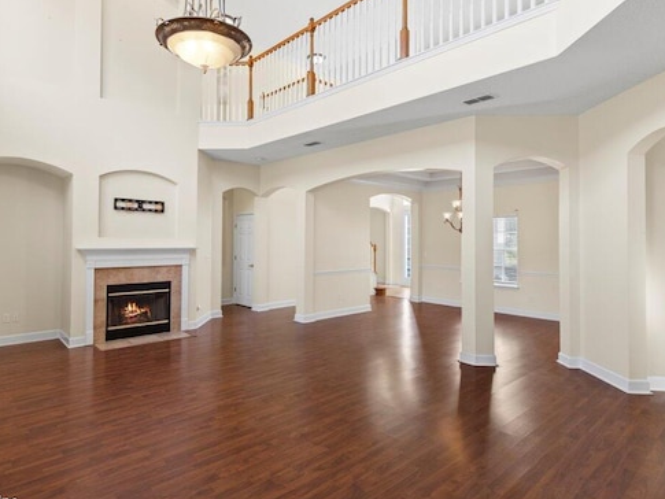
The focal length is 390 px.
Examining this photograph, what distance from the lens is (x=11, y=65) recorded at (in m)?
5.10

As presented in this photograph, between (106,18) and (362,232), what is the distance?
633 cm

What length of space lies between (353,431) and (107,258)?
470cm

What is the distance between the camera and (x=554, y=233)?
825 cm

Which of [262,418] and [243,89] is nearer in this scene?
[262,418]

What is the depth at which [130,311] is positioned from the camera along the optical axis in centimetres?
627

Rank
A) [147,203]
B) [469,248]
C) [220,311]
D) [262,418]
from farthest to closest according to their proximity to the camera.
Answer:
1. [220,311]
2. [147,203]
3. [469,248]
4. [262,418]

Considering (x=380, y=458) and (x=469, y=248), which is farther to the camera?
(x=469, y=248)

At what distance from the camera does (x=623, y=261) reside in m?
4.50

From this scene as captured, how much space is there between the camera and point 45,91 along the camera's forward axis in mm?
5322

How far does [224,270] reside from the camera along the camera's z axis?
31.5ft

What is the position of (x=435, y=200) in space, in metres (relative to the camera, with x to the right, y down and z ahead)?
(2.64, -1.28, 10.28)

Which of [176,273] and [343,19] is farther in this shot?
[176,273]

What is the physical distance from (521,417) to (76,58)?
24.4 ft

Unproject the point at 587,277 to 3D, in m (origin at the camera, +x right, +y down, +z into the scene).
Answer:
(3.12, 0.34, 5.05)

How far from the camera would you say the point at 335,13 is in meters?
5.40

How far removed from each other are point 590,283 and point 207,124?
21.0 ft

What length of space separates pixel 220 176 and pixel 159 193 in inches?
59.2

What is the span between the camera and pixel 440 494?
8.41ft

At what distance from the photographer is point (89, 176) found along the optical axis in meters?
5.78

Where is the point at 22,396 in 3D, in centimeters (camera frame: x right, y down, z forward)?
(-316, 150, 380)

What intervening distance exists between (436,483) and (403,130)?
4.72 meters

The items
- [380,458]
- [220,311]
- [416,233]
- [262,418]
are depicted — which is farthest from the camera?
[416,233]
